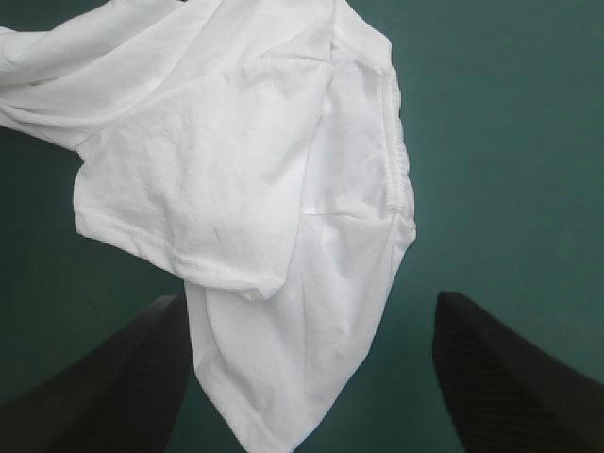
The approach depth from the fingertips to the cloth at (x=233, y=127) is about 25.0 centimeters.
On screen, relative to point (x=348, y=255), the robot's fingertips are lower.
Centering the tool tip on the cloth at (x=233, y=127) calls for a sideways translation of 5.4 centimeters to the left.
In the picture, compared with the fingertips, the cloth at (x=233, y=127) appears higher.
